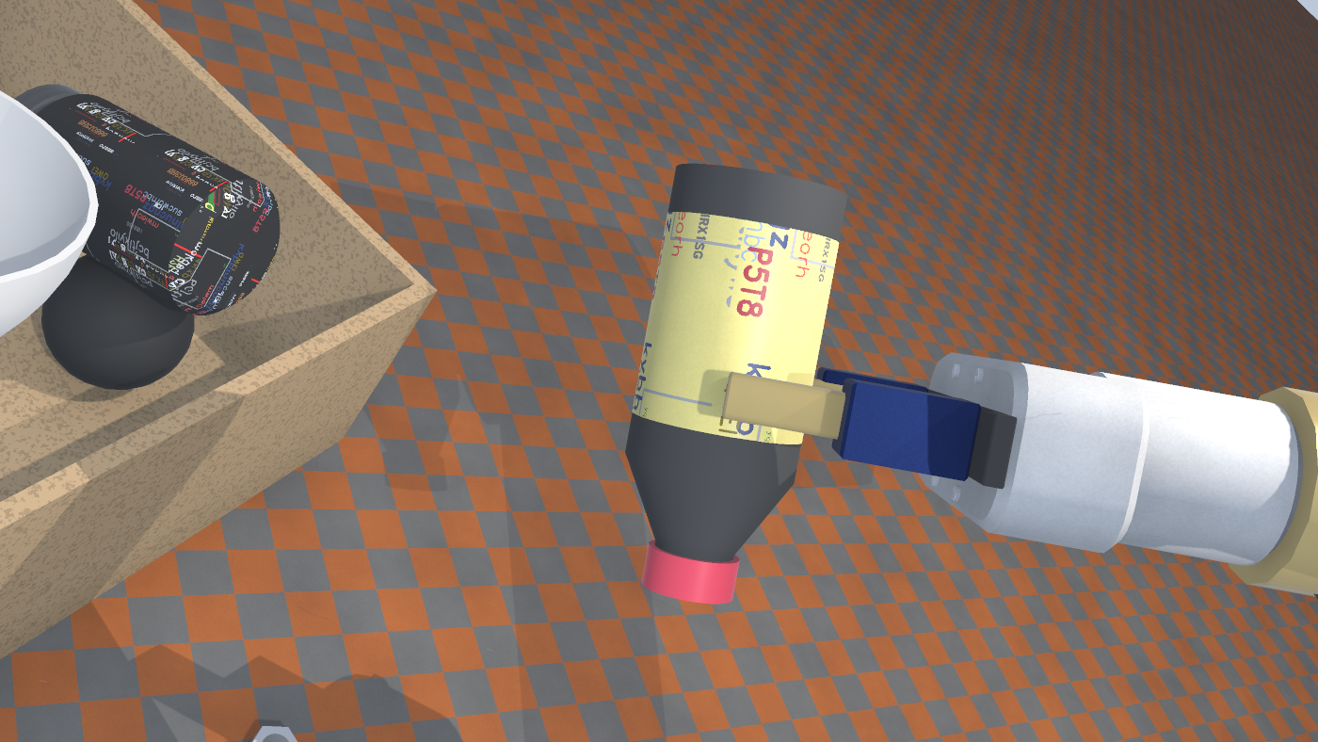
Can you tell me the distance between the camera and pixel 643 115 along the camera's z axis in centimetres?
109.8

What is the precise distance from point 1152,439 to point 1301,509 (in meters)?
0.048

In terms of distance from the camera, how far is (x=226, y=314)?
65.4 cm

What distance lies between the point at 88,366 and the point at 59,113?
0.113 metres

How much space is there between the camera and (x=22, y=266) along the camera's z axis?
488 mm

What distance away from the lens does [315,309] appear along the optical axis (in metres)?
0.623

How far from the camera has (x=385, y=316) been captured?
0.562 metres

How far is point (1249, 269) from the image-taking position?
184.4 centimetres

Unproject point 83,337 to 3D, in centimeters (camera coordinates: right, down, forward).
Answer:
(-25.9, -1.5, 55.5)

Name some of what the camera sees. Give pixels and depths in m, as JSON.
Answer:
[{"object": "bottle", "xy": [707, 330], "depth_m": 0.370}]

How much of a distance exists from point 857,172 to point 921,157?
163 mm

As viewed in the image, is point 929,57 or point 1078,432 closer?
point 1078,432

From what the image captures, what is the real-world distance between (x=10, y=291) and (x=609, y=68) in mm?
769

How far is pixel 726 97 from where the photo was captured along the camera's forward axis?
1.219m

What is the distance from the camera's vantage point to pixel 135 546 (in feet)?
1.705

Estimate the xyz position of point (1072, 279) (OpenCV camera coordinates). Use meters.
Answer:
(0.475, -0.105, 1.416)

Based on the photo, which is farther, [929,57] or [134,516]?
[929,57]

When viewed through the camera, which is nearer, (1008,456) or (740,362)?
(1008,456)
